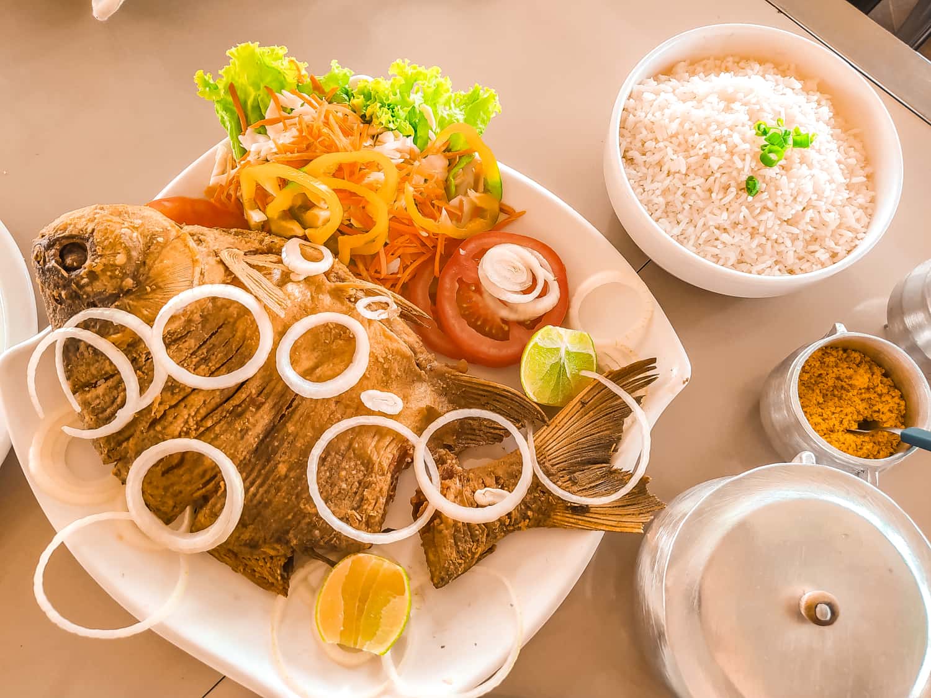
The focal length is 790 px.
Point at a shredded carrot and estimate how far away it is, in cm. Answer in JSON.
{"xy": [354, 137], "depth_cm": 42.9}
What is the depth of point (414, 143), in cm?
44.8
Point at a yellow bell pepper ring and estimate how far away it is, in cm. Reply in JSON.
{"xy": [288, 200], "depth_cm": 41.3}
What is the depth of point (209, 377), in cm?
37.6
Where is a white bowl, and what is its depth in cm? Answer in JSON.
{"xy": [808, 66], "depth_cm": 45.8}
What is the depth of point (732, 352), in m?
0.470
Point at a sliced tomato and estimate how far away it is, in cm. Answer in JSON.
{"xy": [483, 314], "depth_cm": 43.0}
